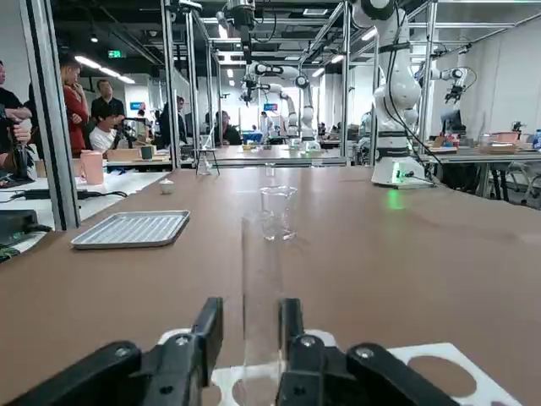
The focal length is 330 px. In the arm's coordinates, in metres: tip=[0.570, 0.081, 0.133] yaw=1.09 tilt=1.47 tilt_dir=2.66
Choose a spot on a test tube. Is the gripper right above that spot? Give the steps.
Test tube: at (259, 297)
Going straight down, the gripper lands at: (254, 314)
Offset right in the picture ≈ 0.005 m
Offset up in the picture ≈ -0.022 m (as if seen from straight overhead; perspective puts the point's pixel above the landing spot)
Picture right, in the arm's axes = (cos(yaw), sin(yaw)) = (cos(1.09), sin(1.09)) = (0.462, 0.887)
Picture up, in the arm's axes = (-sin(yaw), cos(yaw)) = (-0.887, 0.462)
Move = offset right × picture right + offset up × picture up = 0.005 × (0.462, 0.887) + (-0.022) × (-0.887, 0.462) = (0.022, -0.006) m
Target = tip + move = (0.570, 0.081) + (0.022, -0.006) = (0.592, 0.075) m
Length of the move = √(0.022² + (-0.006)²) = 0.023 m
Lined up (within 0.02 m)? 0.023 ≥ 0.02, so no
